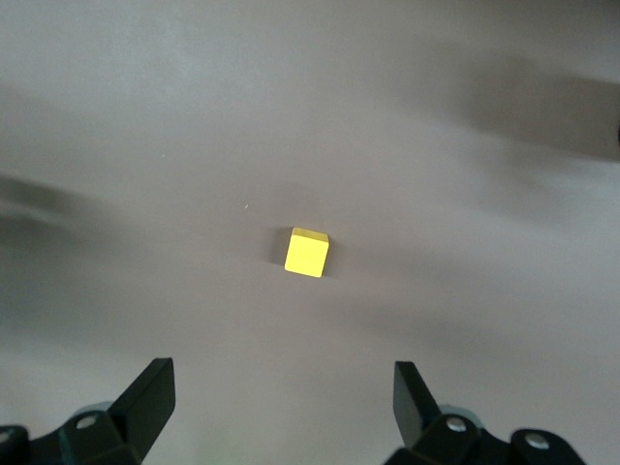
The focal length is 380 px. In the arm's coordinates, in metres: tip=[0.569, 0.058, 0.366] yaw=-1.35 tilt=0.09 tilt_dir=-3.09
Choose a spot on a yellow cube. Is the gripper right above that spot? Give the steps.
Yellow cube: at (308, 246)
Where the gripper would land: (305, 223)
Error right in the picture ≈ 0.004 m
Error up in the picture ≈ -0.022 m
Picture right, in the arm's axes = (cos(yaw), sin(yaw)) = (cos(-1.35), sin(-1.35)) = (0.219, -0.976)
Picture up, in the arm's axes = (-sin(yaw), cos(yaw)) = (0.976, 0.219)
Move = error right × picture right + error up × picture up = 0.004 × (0.219, -0.976) + (-0.022) × (0.976, 0.219) = (-0.021, -0.009) m
Goal = tip + move = (0.569, 0.058) + (-0.021, -0.009) = (0.548, 0.049) m
Distance to move = √((-0.021)² + (-0.009)²) = 0.023 m
Lined up (within 0.02 m)? 0.023 ≥ 0.02, so no
